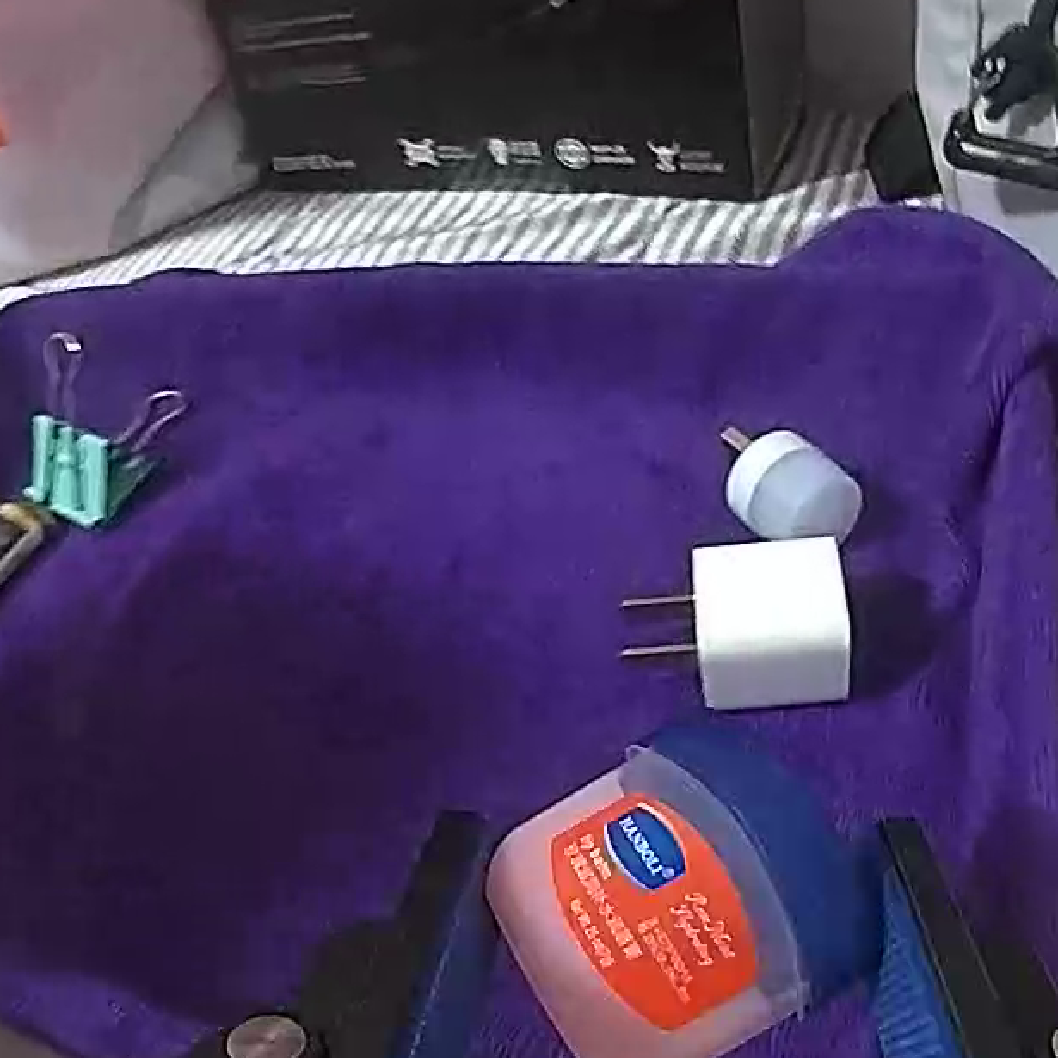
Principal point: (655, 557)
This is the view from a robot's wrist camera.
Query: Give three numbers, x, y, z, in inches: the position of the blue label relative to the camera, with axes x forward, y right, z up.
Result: 4.2, -0.2, -1.1
